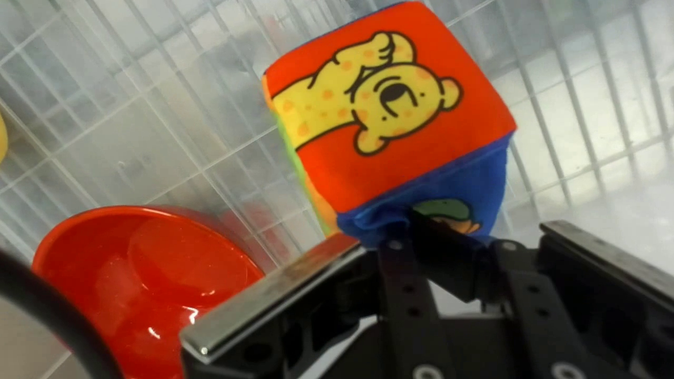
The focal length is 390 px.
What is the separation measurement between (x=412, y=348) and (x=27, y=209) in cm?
32.3

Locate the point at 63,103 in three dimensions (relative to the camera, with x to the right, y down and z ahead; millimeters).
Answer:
(-175, -56, 247)

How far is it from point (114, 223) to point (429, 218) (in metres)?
0.211

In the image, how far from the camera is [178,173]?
0.263m

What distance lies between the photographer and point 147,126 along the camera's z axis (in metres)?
0.249

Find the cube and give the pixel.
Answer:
(389, 105)

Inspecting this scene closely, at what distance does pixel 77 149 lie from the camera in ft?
0.854

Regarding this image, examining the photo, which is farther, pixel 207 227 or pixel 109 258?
pixel 109 258

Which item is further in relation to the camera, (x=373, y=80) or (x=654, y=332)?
(x=373, y=80)

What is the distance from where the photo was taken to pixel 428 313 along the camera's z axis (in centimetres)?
8.7

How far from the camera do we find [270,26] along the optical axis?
0.713 ft

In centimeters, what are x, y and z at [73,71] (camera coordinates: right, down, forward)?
(-16.2, -7.3, 23.7)

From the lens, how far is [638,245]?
0.261m

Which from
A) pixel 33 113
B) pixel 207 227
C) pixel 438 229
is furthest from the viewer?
pixel 33 113

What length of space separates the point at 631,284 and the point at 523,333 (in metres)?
0.044

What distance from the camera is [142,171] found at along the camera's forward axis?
26.4cm

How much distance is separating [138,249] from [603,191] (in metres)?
0.321

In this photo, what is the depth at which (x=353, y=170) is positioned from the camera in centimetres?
14.1
